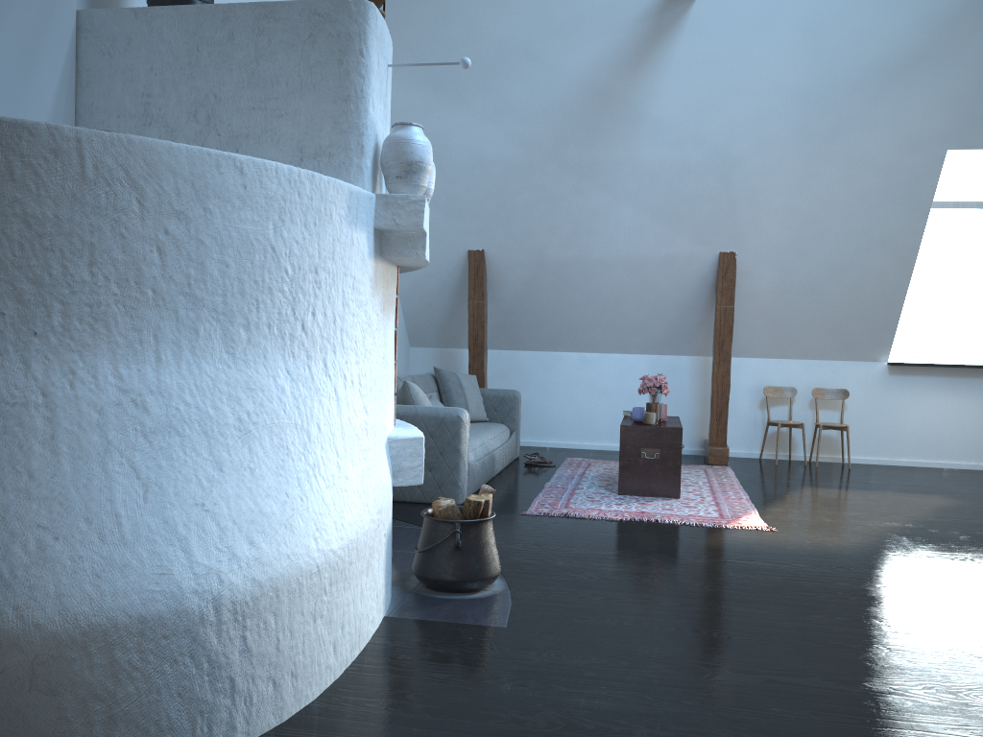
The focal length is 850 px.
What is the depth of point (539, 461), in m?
7.157
